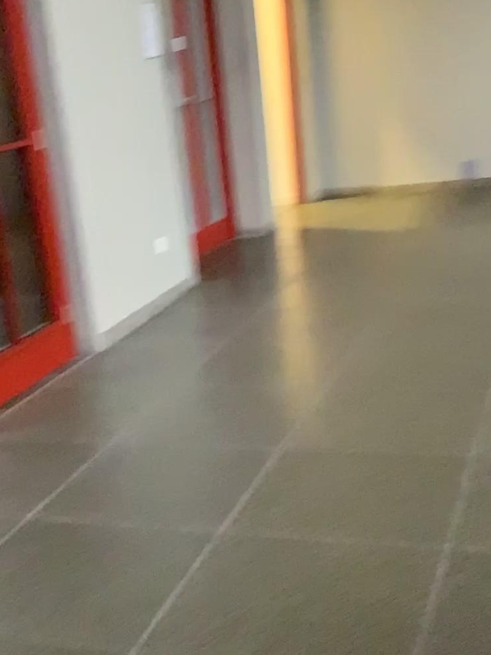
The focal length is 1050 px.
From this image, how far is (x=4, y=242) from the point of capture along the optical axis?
483 centimetres

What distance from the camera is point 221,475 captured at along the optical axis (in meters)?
3.70

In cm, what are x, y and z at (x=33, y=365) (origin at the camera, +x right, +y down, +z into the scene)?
(-100, 18, 488)

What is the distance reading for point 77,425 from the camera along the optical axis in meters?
4.35

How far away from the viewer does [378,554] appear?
3.03 metres

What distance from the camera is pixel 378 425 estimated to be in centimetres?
403

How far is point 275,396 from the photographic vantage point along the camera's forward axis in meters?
4.47

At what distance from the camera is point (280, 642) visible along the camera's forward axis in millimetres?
2617

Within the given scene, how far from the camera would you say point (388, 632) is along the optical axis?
2623 mm

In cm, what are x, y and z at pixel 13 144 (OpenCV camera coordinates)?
(-110, -86, 492)

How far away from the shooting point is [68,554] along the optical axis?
319 cm
